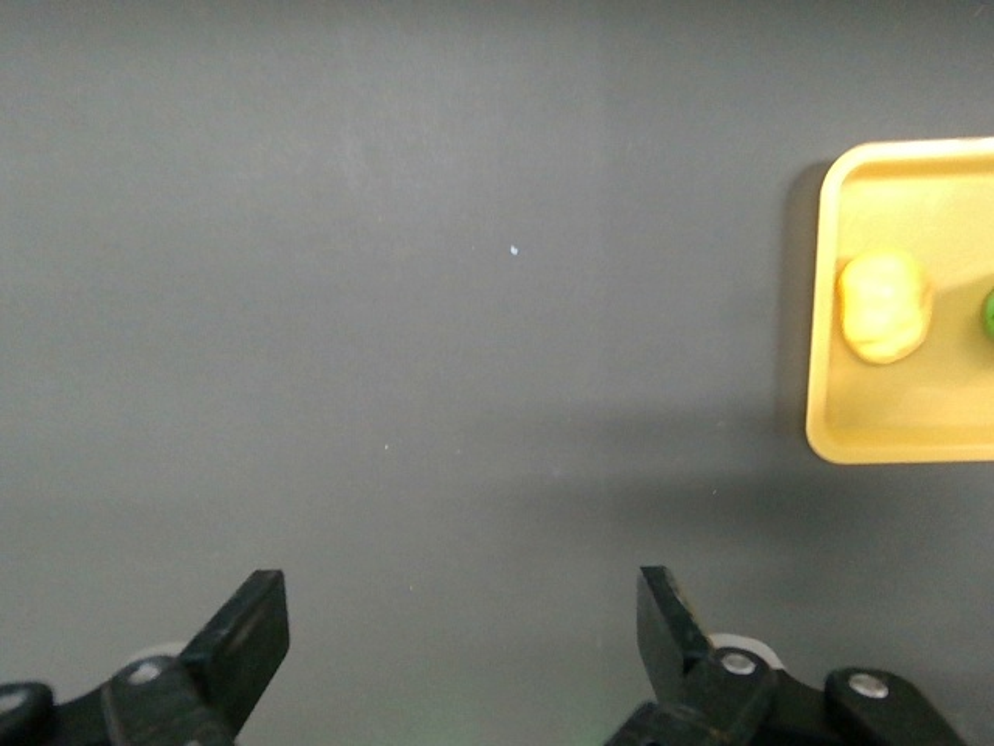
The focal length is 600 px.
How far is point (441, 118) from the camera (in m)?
0.505
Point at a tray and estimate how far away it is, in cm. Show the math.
Location: (920, 198)
Edge pixels: (900, 143), (900, 460)
Apparent size = 460 - 143 = 317 px
Actual size ≈ 26.3 cm
Distance from the camera = focal length × actual size / apparent size = 600 × 26.3 / 317 = 49.8 cm
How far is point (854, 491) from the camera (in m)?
0.556
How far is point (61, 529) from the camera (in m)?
0.594
